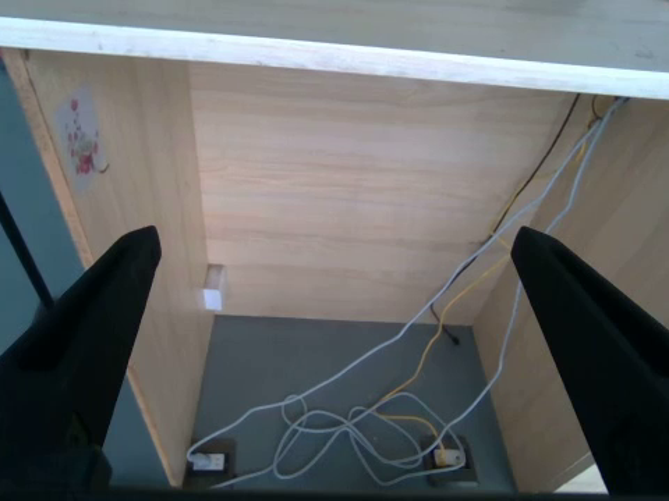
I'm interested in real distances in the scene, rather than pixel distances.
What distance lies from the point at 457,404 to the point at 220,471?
59.6 cm

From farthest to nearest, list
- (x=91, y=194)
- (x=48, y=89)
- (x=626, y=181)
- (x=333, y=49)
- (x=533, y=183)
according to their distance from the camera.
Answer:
(x=533, y=183) > (x=626, y=181) > (x=91, y=194) > (x=48, y=89) > (x=333, y=49)

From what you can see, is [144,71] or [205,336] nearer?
[144,71]

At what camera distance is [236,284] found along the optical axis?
3.970 ft

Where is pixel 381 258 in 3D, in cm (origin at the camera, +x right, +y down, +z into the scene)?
(11.5, 2.1, 116.4)

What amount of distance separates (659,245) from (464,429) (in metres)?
0.633

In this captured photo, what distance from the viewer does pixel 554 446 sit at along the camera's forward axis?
0.987 meters

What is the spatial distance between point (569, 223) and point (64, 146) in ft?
2.989

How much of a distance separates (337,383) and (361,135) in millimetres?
627

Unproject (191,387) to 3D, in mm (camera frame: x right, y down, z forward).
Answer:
(-311, 301, 1021)

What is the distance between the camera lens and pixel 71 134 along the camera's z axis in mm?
391

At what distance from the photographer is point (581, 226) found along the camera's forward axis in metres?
0.938

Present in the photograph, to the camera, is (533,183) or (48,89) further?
(533,183)

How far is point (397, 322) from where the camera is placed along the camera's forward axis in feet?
4.426

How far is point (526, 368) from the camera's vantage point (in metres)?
1.095

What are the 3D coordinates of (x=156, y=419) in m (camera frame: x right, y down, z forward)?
(-0.280, 0.269, 0.736)

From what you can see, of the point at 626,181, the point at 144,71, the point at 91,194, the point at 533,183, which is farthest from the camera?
the point at 533,183

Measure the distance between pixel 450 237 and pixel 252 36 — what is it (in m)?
0.903

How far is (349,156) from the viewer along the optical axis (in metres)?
0.955

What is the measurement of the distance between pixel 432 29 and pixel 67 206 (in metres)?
0.327

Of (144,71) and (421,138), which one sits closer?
(144,71)

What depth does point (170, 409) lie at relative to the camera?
2.753 feet

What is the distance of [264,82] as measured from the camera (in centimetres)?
83.7
